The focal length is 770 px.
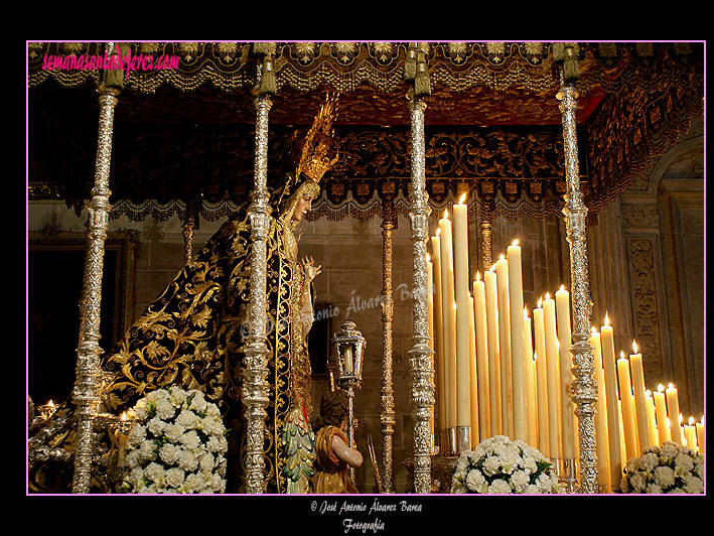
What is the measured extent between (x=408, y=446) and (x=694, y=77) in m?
3.72

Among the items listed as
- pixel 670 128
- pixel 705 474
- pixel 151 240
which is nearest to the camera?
pixel 705 474

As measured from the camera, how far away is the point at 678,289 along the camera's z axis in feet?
22.5

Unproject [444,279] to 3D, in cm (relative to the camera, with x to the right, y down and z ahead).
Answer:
(44, 6, 388)

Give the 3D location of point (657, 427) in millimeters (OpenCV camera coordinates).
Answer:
(1641, 873, 4196)

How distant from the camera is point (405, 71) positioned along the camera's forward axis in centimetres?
369

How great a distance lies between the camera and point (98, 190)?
3549 millimetres

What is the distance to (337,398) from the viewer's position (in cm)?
437

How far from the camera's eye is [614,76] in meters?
4.09

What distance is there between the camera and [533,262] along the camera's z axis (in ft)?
22.1

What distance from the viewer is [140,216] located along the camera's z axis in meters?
5.51

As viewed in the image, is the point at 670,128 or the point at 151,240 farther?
the point at 151,240

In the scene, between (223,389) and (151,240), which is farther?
(151,240)

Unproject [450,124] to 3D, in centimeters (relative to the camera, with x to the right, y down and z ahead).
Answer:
(64, -98, 524)

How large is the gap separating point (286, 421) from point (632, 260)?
421 cm

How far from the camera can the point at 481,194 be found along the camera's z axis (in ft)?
18.0

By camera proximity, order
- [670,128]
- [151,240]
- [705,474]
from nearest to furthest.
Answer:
1. [705,474]
2. [670,128]
3. [151,240]

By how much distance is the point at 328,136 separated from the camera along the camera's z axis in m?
4.35

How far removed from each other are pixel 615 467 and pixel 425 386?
122cm

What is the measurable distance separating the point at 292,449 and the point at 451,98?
233 centimetres

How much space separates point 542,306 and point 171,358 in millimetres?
1943

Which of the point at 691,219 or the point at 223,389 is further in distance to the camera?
the point at 691,219

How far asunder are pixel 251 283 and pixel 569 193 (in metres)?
1.55
